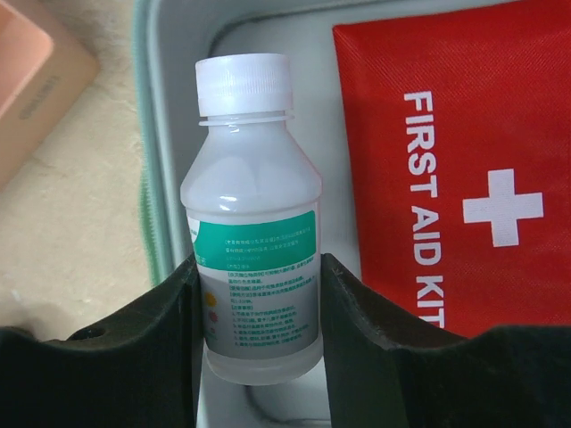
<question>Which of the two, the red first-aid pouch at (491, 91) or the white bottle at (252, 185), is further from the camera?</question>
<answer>The red first-aid pouch</answer>
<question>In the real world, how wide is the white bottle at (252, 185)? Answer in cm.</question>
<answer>Approximately 3.9 cm</answer>
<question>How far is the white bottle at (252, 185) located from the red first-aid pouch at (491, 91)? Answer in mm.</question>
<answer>Approximately 138 mm</answer>
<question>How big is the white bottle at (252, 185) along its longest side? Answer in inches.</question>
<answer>Approximately 3.8 in</answer>
